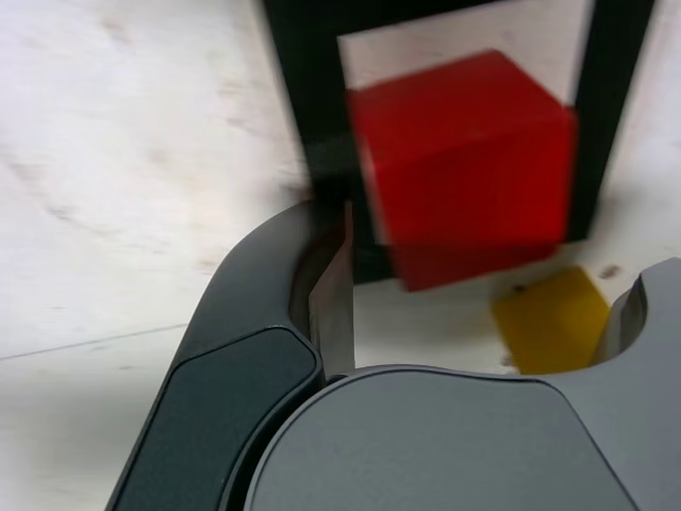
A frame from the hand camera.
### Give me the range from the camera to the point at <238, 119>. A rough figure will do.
Roughly 112 millimeters from the viewpoint.

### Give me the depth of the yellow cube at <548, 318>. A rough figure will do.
158 millimeters, roughly.

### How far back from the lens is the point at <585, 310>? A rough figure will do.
Close to 154 millimeters.

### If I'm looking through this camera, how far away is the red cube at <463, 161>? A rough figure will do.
It's 86 millimeters away.

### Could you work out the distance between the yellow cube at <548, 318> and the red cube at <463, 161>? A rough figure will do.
They're about 100 millimeters apart.

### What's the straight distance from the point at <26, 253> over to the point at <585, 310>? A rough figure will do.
Best guess: 198 millimeters.

